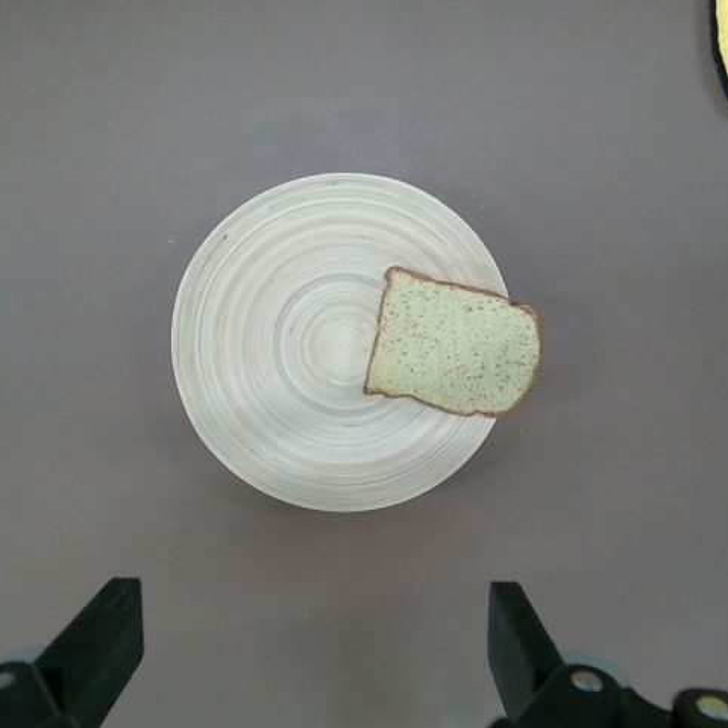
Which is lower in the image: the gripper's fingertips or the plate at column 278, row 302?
the gripper's fingertips
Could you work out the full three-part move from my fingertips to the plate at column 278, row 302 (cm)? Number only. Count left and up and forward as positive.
[6.0, 9.1, 37.7]
